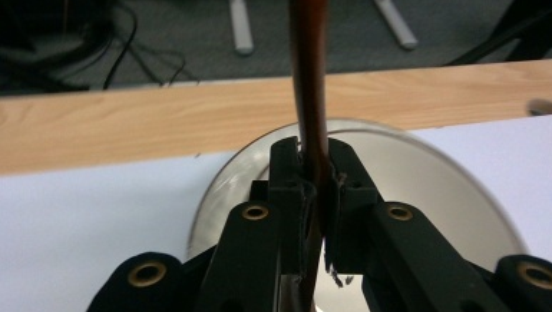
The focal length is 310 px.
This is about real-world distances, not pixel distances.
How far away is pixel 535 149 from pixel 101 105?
14.70 inches

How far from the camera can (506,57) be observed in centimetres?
127.9

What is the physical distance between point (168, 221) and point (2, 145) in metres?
0.161

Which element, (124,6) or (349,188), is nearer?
(349,188)

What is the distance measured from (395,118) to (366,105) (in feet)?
0.097

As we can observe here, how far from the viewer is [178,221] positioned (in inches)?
7.76

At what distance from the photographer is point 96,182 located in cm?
20.8

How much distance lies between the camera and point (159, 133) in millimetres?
263

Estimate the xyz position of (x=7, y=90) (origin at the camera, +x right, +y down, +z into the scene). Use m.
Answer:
(-0.905, -0.221, 1.053)

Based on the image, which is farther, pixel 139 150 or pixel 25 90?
pixel 25 90

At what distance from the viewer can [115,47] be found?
4.085 feet

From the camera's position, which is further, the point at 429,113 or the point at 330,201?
the point at 429,113

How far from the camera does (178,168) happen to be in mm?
220

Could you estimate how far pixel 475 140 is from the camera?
0.254m

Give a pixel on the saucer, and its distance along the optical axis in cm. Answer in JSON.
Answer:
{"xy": [436, 198], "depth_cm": 15.7}

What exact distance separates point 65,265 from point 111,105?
14.9 cm

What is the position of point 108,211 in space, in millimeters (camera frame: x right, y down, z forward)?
(-106, 35, 197)

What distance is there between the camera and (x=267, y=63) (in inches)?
49.54
